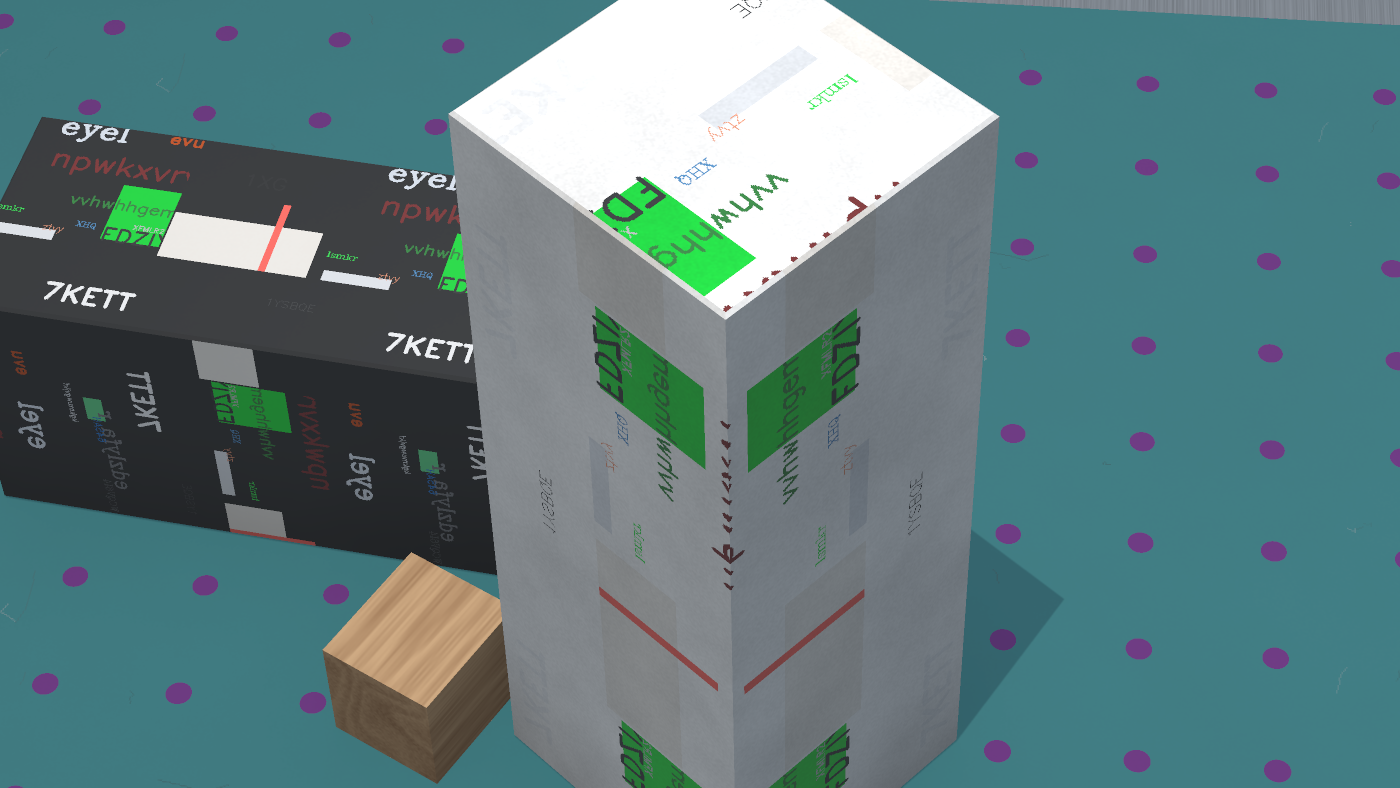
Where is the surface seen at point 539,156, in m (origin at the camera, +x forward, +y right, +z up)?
(0.627, -0.030, 0.045)

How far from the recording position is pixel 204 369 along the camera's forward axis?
0.79 metres

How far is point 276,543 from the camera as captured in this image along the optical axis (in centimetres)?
83.3

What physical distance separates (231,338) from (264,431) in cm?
3.1

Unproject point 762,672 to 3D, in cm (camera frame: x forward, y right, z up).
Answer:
(69.2, 1.3, -5.8)

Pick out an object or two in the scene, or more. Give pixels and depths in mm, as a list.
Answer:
- block [420,668]: 768 mm

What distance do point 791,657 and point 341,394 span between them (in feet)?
0.48

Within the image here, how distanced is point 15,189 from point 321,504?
107 mm

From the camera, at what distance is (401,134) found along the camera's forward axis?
927 mm

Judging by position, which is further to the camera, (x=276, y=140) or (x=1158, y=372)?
(x=276, y=140)

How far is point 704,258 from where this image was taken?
60.9cm

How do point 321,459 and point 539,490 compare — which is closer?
point 539,490

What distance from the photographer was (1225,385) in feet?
2.83

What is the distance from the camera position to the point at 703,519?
65.2 cm

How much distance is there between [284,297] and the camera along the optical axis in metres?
0.79

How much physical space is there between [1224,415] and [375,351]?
0.740ft

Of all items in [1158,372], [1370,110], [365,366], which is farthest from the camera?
[1370,110]

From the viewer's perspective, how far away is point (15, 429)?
82.1 centimetres
